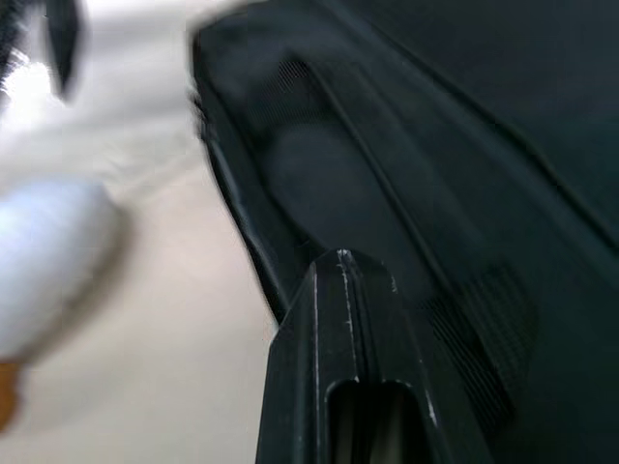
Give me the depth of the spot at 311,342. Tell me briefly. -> Estimated at 0.061 m.
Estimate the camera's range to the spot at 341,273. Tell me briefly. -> Estimated at 0.075 m.
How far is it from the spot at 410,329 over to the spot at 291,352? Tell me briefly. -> Roughly 0.020 m in a straight line.
